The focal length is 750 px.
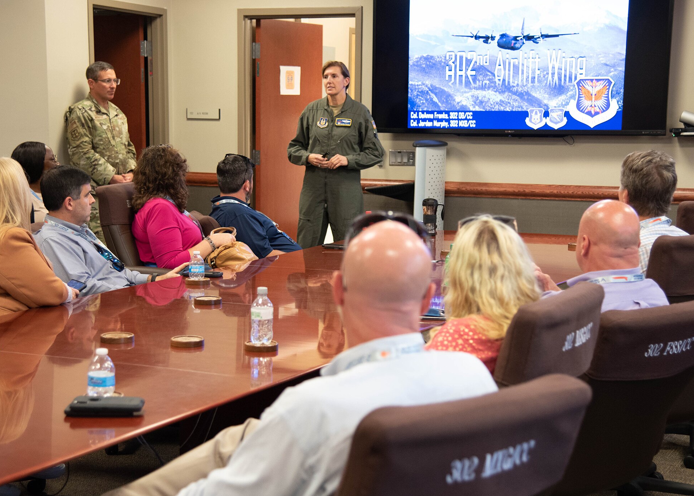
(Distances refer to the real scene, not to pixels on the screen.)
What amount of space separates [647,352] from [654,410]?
20 cm

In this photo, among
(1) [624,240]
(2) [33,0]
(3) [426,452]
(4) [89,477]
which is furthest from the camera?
(2) [33,0]

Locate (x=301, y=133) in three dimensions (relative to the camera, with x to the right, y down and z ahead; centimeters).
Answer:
(-36, -90, 588)

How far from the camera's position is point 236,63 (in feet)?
22.1

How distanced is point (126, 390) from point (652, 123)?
504 cm

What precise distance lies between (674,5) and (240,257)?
397 cm

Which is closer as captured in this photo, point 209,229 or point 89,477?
point 89,477

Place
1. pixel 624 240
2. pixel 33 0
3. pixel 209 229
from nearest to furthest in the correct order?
pixel 624 240
pixel 209 229
pixel 33 0

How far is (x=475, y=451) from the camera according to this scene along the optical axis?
3.05 feet

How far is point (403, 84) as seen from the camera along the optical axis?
245 inches

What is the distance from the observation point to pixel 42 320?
2411 millimetres

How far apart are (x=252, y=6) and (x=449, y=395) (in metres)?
6.10

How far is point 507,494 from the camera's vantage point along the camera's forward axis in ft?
3.30

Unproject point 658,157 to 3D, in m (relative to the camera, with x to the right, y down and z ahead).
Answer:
(1.33, -0.39, 3.19)

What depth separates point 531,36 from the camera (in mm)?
5881

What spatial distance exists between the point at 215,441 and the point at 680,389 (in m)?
1.24

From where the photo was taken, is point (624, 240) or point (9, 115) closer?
point (624, 240)

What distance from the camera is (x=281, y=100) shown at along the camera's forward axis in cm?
696

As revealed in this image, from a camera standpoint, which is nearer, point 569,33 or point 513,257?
point 513,257

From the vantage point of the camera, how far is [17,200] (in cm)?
266

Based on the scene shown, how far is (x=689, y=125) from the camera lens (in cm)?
554

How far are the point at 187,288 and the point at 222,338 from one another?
33.7 inches

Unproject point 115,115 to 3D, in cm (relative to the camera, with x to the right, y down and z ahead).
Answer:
(-184, -106, 597)
